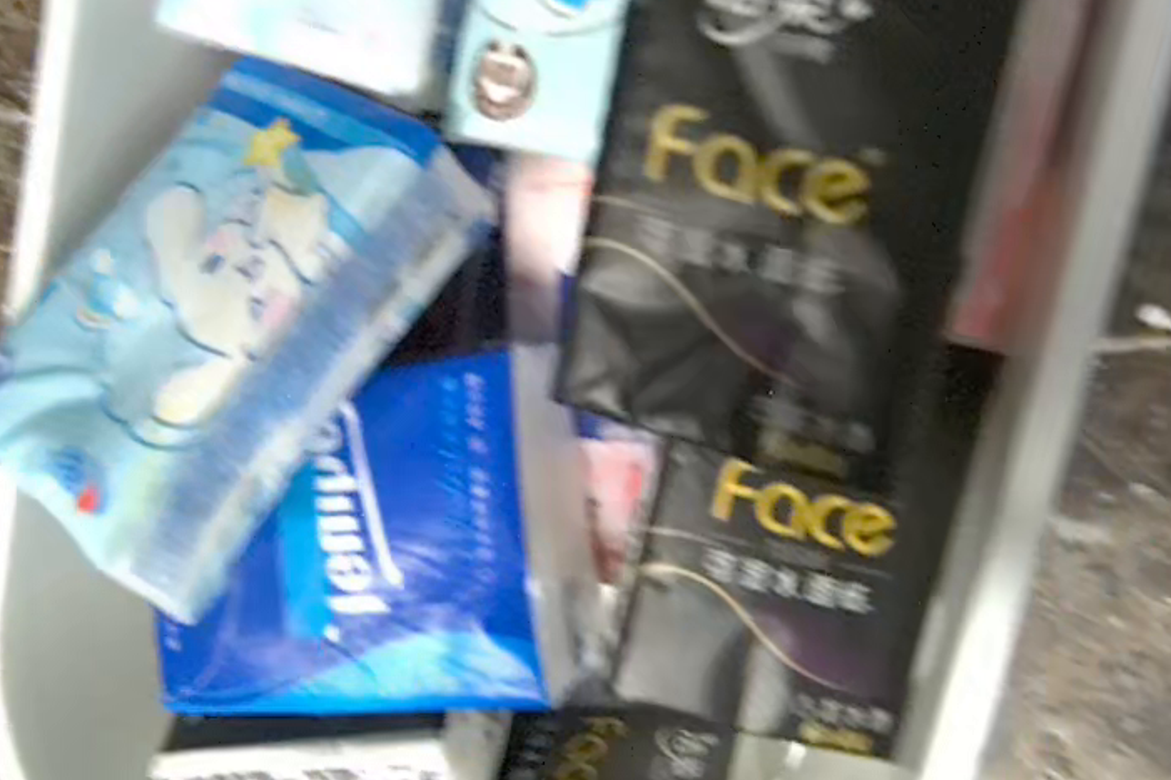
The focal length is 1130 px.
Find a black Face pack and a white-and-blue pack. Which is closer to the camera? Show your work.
Black Face pack: at (817, 42), depth ≈ 13.3 cm
White-and-blue pack: at (149, 403), depth ≈ 15.5 cm
Depths: 13.3 < 15.5
Closer: black Face pack
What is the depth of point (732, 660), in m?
0.168
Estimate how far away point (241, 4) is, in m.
0.178
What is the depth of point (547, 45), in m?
0.161
